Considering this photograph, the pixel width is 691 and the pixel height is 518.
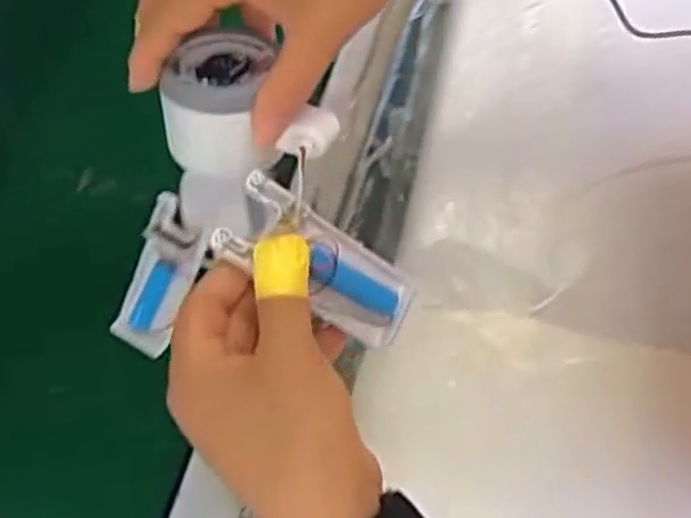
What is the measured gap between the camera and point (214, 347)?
32.4 centimetres

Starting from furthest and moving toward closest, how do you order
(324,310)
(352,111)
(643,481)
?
1. (352,111)
2. (643,481)
3. (324,310)

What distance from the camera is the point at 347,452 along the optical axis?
0.969 feet

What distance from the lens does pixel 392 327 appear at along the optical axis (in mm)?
372

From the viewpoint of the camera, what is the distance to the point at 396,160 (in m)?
0.544

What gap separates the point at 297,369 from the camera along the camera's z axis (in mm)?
308

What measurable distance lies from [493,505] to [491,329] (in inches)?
4.21

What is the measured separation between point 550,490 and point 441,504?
0.228 ft

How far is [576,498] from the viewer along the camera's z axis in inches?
19.10

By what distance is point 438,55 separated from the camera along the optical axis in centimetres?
55.9

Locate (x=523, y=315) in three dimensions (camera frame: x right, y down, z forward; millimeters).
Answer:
(122, 37, 509)

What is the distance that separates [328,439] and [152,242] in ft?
0.836

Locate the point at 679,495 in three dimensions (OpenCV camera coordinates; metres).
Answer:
(0.211, 0.147, 0.478)

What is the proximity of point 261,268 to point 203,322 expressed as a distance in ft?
0.109

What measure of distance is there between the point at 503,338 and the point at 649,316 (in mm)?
102

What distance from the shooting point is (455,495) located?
1.606 feet

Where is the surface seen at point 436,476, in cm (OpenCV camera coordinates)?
(5.9, 13.3, 49.0)

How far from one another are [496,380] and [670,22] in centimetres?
32.5

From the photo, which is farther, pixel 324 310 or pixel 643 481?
pixel 643 481

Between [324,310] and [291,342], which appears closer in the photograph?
[291,342]

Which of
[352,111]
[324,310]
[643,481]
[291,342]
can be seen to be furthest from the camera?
[352,111]

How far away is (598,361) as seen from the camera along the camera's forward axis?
0.498 m
